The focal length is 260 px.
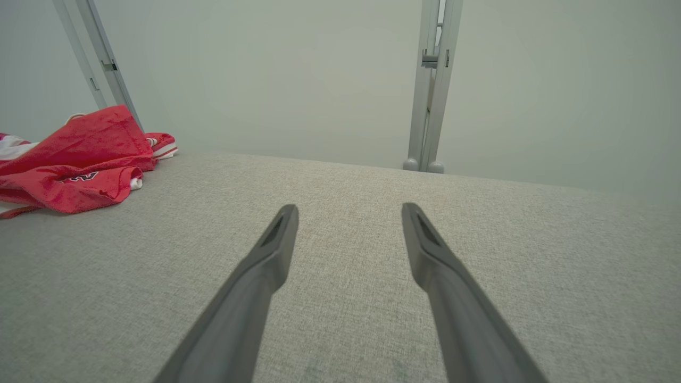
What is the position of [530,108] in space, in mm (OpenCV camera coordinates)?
(410, -181, 559)

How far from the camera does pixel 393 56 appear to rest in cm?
60.1

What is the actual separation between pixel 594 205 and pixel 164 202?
1.594ft

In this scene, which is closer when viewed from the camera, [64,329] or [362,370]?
[362,370]

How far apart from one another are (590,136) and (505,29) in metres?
0.295

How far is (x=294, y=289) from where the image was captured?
0.628 ft

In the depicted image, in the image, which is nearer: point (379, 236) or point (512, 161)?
point (379, 236)

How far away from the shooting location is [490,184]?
33.2cm

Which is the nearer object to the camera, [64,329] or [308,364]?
[308,364]

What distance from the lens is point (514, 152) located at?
0.613 meters

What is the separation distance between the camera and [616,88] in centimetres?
48.9

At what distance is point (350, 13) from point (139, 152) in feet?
1.685

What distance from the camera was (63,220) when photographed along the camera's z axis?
281mm

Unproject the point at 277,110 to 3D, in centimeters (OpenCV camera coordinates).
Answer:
(-18.1, -23.7, 76.0)

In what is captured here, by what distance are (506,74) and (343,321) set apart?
60.9 centimetres

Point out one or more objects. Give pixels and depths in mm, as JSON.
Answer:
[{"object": "crumpled red garment", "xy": [74, 164], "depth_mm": 338}]

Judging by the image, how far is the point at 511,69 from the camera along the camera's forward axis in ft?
1.761

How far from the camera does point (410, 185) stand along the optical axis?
0.327 meters
